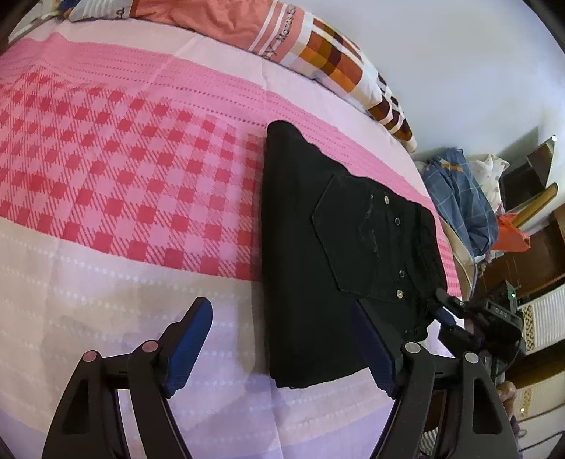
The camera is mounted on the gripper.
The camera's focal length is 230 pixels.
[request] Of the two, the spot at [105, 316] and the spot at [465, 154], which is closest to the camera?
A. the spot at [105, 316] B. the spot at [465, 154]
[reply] A
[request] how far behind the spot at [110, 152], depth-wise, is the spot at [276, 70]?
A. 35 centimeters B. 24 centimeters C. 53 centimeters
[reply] B
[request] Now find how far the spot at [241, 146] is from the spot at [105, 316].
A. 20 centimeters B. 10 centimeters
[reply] A
